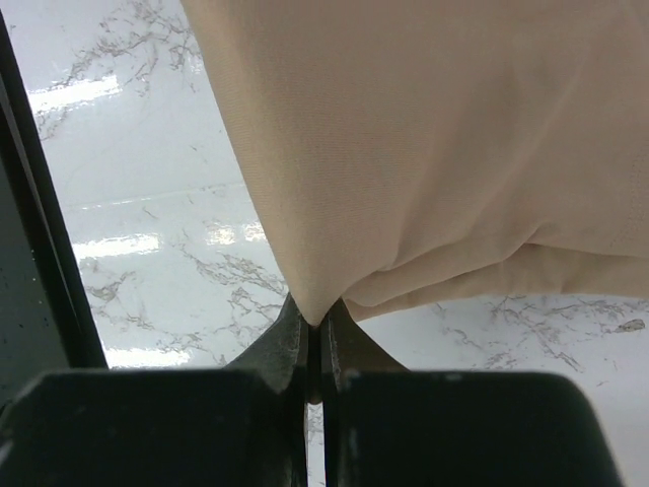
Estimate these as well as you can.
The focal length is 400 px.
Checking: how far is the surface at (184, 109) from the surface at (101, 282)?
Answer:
15.6cm
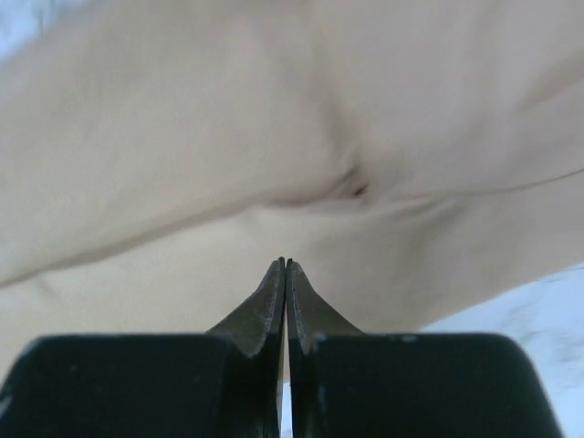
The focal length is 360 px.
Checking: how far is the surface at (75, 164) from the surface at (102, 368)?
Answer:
19.0cm
